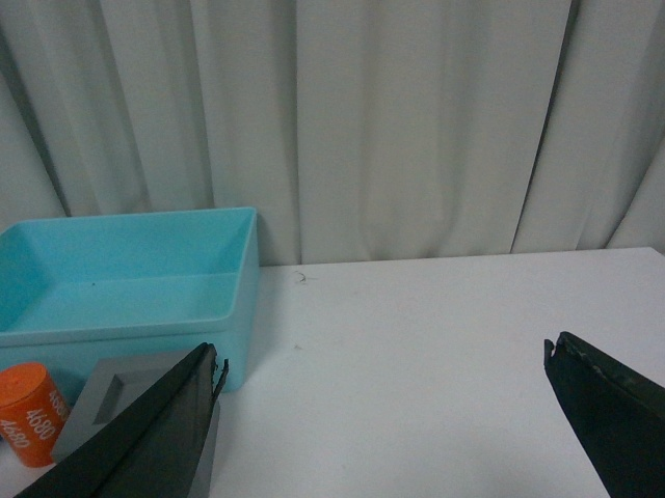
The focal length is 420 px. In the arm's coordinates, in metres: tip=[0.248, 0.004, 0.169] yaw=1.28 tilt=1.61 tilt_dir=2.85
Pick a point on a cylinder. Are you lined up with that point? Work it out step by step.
Cylinder: pixel (29, 413)
Going straight down, the gripper lands: below the picture
Gap right in the picture ≈ -0.259 m
Gap up in the picture ≈ 0.152 m
Picture right, in the arm's axes = (cos(yaw), sin(yaw)) = (cos(1.28), sin(1.28)) = (0.287, 0.958)
Picture up, in the arm's axes = (-sin(yaw), cos(yaw)) = (-0.958, 0.287)
Move = gap right * picture right + gap up * picture up = -0.259 * (0.287, 0.958) + 0.152 * (-0.958, 0.287) = (-0.220, -0.204) m
Target = tip + move = (0.248, 0.004) + (-0.220, -0.204) = (0.028, -0.200) m
Length of the move = sqrt((-0.220)^2 + (-0.204)^2) = 0.300 m
Lined up (within 0.02 m)? 0.300 >= 0.02, so no
